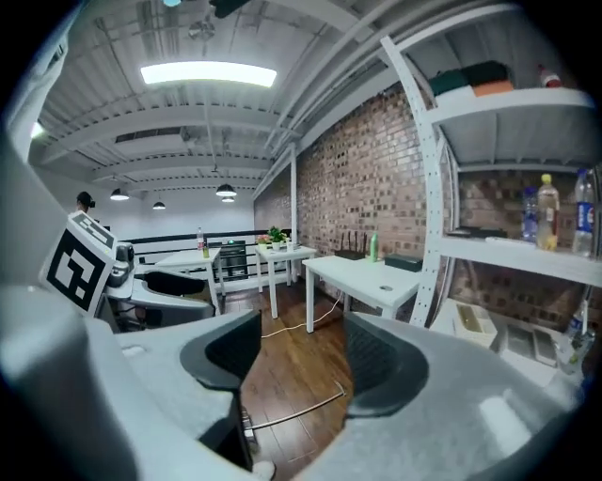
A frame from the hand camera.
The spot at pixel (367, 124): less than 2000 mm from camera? yes
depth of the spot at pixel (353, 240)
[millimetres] 1440
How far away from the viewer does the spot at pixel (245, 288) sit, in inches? 88.4
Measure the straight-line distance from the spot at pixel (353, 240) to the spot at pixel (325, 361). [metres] 1.140
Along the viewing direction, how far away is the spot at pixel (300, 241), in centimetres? 254.5
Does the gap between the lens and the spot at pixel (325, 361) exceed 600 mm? yes
